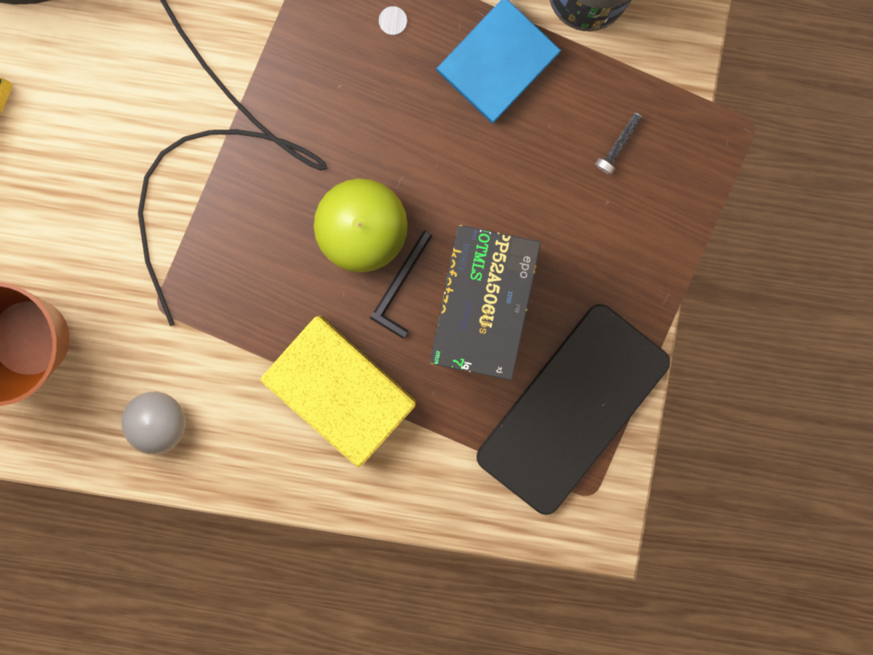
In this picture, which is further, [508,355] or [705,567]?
[705,567]

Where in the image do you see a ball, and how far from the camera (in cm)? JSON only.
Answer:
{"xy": [153, 423], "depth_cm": 125.6}

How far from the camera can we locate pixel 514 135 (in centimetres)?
129.4

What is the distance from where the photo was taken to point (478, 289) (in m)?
1.157

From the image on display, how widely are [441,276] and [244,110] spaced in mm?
199

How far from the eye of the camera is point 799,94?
1.991 m

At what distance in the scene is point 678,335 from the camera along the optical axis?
2003 mm

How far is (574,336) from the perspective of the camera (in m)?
1.291

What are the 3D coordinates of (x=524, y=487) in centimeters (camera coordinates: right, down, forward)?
(6.8, 12.4, 129.6)

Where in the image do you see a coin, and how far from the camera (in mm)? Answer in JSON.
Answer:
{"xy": [393, 20], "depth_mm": 1289}

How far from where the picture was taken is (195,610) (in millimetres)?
2017

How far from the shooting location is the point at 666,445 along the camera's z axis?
200.7 centimetres

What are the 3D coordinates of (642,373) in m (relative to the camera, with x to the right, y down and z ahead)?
(0.159, 0.036, 1.292)

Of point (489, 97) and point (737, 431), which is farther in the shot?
point (737, 431)

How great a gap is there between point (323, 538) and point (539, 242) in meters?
0.936

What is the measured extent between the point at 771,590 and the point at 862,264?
406 millimetres

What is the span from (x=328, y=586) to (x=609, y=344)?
82.7cm

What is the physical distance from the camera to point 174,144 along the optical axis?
1.291m

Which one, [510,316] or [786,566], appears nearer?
[510,316]
